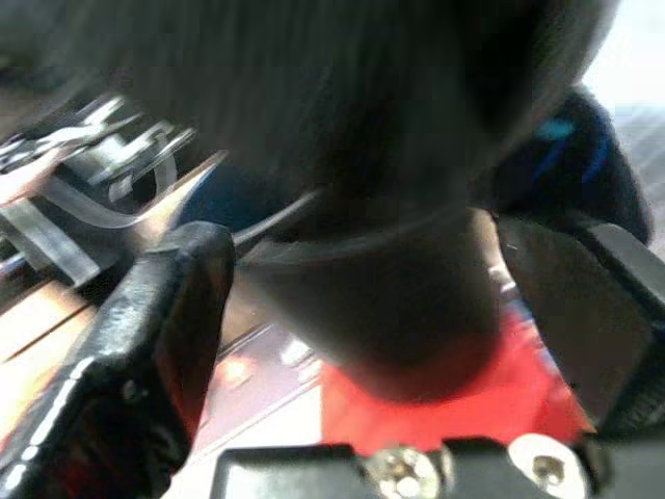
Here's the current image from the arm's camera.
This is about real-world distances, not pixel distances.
The direct distance between point x=163, y=329 and point x=127, y=435 works out to 17 mm.
The camera sees point x=163, y=298 at a depth of 64 mm.
Point x=646, y=261 and point x=526, y=352 differ in depth, and the closer of them is point x=646, y=261.
Point x=584, y=355 is at a depth of 74 mm.
